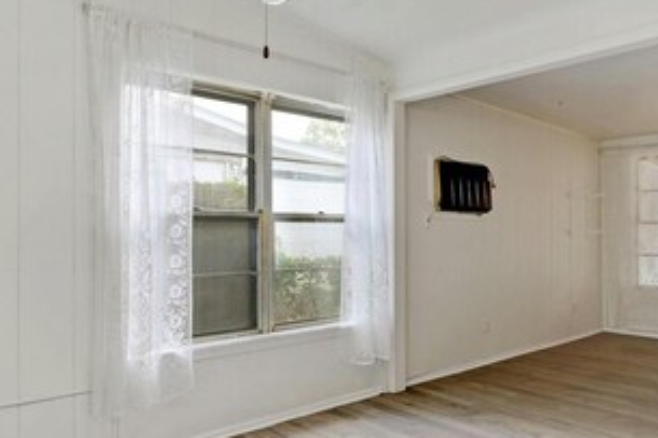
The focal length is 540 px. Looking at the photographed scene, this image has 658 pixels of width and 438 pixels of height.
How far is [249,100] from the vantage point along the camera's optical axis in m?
3.79

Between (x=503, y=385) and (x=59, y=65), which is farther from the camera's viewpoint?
(x=503, y=385)

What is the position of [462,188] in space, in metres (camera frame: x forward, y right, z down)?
(5.00, 1.26, -0.27)

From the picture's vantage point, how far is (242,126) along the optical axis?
3763 millimetres

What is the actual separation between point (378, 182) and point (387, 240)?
1.49ft

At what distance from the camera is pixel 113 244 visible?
298 cm

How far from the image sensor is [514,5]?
10.9ft

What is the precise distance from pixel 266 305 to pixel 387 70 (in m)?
2.13

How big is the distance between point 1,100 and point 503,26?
2962mm

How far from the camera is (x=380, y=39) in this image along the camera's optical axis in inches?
161

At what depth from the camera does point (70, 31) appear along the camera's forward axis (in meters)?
3.03

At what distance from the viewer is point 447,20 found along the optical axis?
144 inches

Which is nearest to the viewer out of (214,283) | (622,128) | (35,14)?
(35,14)

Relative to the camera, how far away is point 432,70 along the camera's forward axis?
4.13 metres

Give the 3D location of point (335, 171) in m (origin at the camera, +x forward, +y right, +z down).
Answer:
(4.19, 0.07, -0.35)

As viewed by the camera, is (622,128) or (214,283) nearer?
(214,283)

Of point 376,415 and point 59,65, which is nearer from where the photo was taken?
point 59,65

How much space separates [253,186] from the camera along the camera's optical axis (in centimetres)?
378

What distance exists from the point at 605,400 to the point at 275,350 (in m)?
2.55

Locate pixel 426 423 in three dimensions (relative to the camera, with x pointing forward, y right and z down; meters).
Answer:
(3.61, 0.67, 1.40)

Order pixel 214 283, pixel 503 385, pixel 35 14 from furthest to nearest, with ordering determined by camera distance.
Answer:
pixel 503 385
pixel 214 283
pixel 35 14

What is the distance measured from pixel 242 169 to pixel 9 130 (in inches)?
53.4

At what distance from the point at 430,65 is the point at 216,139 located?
5.63 feet
